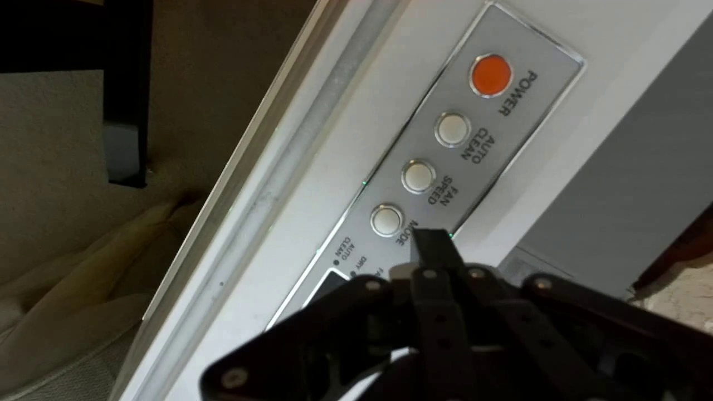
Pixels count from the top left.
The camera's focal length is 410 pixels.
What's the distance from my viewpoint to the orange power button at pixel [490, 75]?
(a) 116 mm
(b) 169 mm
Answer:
b
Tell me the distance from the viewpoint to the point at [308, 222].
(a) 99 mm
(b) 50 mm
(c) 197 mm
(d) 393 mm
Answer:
c
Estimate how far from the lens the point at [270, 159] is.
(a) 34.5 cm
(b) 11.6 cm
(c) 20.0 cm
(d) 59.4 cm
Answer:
c
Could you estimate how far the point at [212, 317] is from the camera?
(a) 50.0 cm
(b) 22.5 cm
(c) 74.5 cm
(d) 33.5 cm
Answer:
b
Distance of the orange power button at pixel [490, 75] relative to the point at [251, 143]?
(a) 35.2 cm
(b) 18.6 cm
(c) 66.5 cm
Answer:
b
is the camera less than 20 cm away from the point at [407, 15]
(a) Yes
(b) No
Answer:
a
